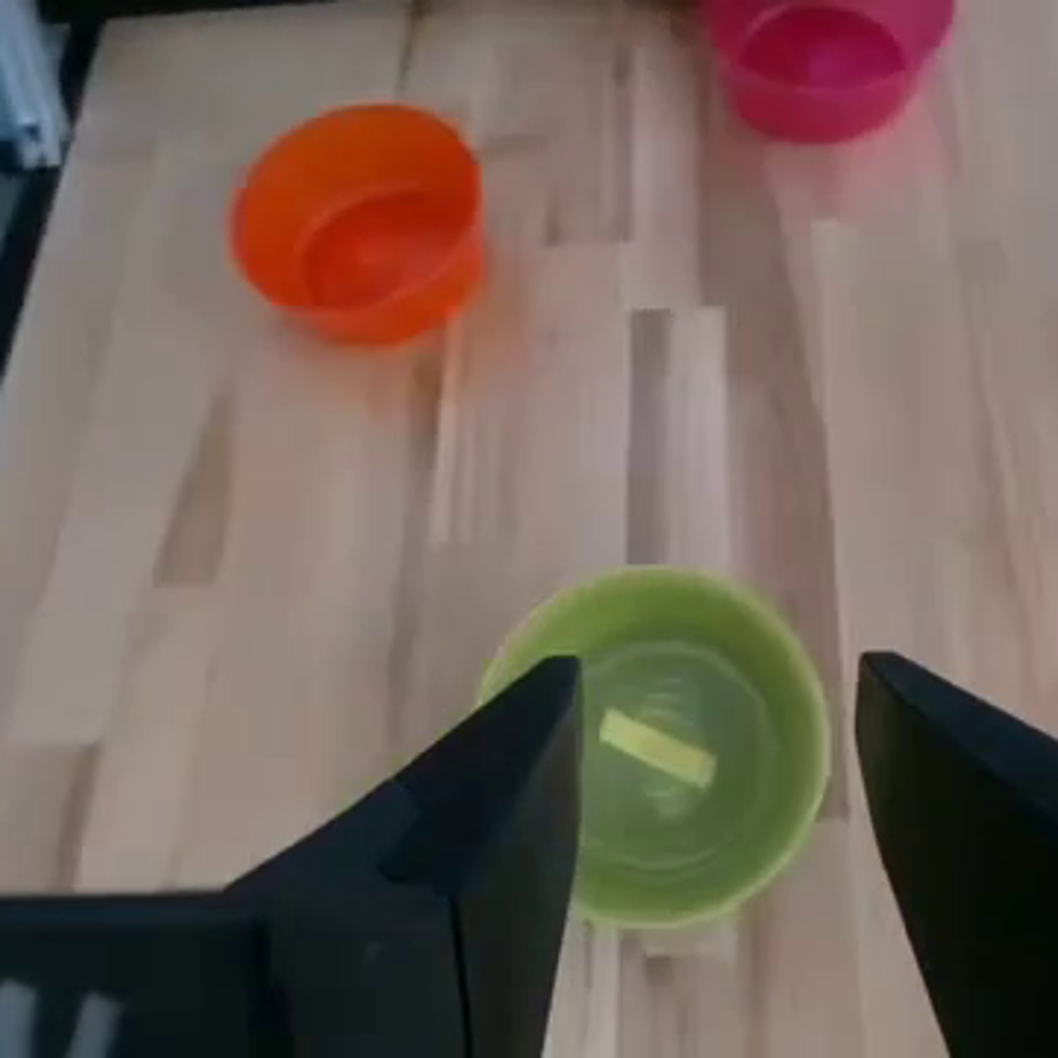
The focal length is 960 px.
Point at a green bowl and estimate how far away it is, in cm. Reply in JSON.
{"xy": [703, 700], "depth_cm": 34.8}
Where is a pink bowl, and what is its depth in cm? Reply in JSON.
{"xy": [821, 57], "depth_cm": 50.6}
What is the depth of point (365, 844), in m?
0.06
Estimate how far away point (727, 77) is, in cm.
48.9
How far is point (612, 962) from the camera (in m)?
0.35
